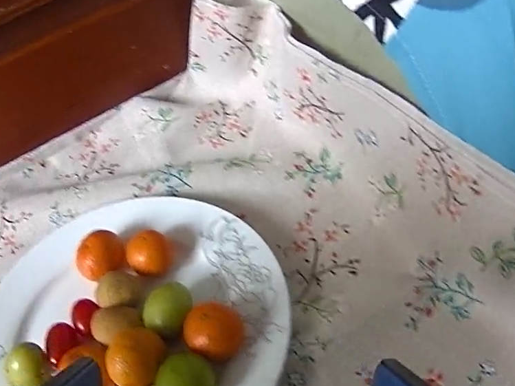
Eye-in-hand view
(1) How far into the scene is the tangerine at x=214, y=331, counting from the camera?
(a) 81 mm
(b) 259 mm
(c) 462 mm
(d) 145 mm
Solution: (b) 259 mm
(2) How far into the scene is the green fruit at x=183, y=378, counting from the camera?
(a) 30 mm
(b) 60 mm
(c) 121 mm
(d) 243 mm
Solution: (d) 243 mm
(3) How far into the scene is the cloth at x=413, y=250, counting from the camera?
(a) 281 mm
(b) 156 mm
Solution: (a) 281 mm
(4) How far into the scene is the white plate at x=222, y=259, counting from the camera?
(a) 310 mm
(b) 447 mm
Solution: (a) 310 mm
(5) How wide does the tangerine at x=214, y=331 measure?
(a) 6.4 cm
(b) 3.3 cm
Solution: (b) 3.3 cm
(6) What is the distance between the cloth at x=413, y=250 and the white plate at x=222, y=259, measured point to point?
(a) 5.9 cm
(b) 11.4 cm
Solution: (b) 11.4 cm
